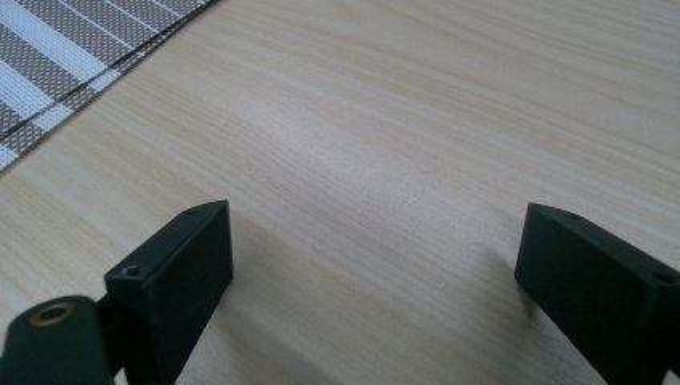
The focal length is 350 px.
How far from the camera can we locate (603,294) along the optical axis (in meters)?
0.061

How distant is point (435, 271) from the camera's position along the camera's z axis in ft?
0.336

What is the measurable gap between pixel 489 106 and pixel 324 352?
0.105m

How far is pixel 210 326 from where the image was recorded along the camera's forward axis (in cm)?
9.5

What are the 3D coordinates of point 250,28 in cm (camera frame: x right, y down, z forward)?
(-3.9, -7.2, 15.3)

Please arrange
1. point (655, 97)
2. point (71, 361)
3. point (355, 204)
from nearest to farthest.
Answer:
point (71, 361) < point (355, 204) < point (655, 97)

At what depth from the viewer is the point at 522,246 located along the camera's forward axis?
8.9 cm

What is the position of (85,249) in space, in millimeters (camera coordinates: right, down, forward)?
(-77, 17, 105)

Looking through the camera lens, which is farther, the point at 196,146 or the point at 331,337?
the point at 196,146

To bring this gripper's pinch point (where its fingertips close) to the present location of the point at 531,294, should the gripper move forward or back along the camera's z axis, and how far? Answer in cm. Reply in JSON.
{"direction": "back", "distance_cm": 1.8}

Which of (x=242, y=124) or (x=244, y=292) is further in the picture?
(x=242, y=124)

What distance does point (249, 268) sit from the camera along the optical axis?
10.3 cm

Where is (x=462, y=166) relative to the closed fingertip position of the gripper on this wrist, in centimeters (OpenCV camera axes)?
(3.4, -1.6, 0.7)

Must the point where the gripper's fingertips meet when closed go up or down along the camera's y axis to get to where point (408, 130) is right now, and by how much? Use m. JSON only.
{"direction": "up", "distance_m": 0.029}

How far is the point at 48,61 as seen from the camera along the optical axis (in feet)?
0.458

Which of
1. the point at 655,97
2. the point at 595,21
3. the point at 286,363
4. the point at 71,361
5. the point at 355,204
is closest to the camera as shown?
the point at 71,361

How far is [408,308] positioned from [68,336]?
77 millimetres

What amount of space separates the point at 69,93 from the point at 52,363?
12.6cm

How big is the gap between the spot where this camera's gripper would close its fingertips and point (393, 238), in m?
0.012

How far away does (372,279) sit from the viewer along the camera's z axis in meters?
0.101

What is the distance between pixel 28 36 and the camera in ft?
0.480

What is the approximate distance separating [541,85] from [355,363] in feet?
0.408

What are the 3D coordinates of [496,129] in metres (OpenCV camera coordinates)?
(0.057, -0.023, 0.127)

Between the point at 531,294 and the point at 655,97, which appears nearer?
the point at 531,294

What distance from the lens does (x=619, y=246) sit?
6.3cm

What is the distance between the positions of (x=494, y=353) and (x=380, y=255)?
0.039m
